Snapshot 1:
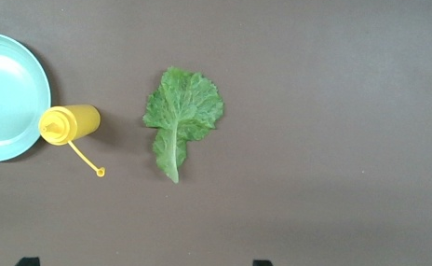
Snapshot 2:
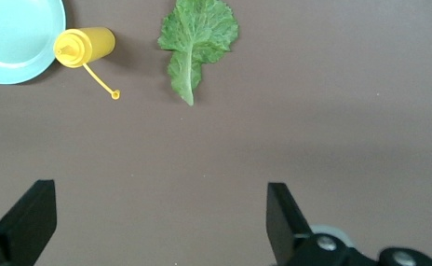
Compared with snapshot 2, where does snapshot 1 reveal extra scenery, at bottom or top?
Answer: top
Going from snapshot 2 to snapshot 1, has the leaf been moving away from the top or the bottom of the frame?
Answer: the top
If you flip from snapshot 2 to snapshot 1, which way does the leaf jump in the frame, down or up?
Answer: down
